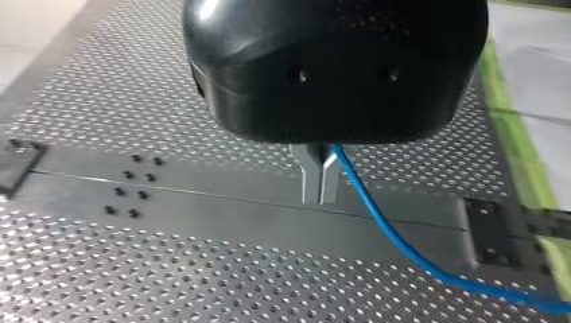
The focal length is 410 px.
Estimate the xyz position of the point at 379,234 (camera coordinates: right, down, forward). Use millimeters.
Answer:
(111, 75, 509)

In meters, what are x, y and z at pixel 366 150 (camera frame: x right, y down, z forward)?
(0.115, -0.036, 0.610)

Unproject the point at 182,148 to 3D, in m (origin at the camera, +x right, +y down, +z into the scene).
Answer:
(-0.155, -0.037, 0.588)

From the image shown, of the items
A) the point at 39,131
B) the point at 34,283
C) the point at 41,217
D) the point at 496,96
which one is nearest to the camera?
the point at 34,283

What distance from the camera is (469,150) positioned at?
0.62 m

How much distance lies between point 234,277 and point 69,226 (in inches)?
8.27

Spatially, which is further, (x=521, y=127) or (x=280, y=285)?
(x=521, y=127)

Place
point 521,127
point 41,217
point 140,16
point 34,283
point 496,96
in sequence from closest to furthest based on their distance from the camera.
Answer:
point 34,283 < point 41,217 < point 521,127 < point 496,96 < point 140,16

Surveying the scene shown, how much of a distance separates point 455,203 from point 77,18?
773 mm

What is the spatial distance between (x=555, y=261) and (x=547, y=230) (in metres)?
0.05

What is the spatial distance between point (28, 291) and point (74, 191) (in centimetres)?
13.5

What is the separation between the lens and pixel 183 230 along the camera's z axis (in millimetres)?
496

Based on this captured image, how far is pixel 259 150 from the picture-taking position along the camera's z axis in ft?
1.96

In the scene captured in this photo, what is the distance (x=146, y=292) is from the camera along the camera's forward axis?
1.454ft

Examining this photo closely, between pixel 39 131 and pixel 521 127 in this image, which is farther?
pixel 521 127

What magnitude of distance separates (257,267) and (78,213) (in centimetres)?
23.2

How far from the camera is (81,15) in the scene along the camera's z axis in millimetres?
817

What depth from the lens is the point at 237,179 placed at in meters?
0.56

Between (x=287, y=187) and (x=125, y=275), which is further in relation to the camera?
(x=287, y=187)

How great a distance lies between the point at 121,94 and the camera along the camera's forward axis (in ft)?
2.17

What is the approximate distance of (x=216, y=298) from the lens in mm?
441

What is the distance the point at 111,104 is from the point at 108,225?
0.24 m

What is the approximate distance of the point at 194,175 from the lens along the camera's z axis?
555 millimetres
